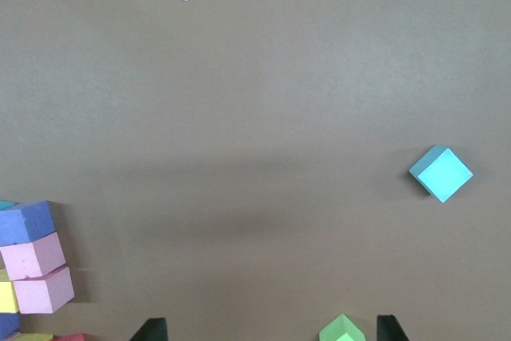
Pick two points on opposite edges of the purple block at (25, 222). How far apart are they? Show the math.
True span ≈ 6.3 cm
Opposite edges: (23, 204), (28, 241)
Span in the image = √((28 − 23)² + (241 − 204)²) = 37 px
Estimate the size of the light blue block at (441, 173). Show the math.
True span ≈ 7.4 cm
Opposite edges: (424, 155), (457, 189)
Span in the image = √((457 − 424)² + (189 − 155)²) = 47 px
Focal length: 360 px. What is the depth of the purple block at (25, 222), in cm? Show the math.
Depth = focal length × true span ÷ span in the image = 360 × 6.3 ÷ 37 = 61.3 cm
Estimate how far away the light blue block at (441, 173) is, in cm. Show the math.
Depth = focal length × true span ÷ span in the image = 360 × 7.4 ÷ 47 = 56.7 cm
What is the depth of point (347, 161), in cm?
59.1
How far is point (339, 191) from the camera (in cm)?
60.3
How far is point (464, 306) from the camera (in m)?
0.64
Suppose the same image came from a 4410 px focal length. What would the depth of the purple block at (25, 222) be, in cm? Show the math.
Depth = focal length × true span ÷ span in the image = 4410 × 6.3 ÷ 37 = 750.9 cm
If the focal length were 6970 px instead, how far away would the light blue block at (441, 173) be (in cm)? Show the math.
Depth = focal length × true span ÷ span in the image = 6970 × 7.4 ÷ 47 = 1097.4 cm
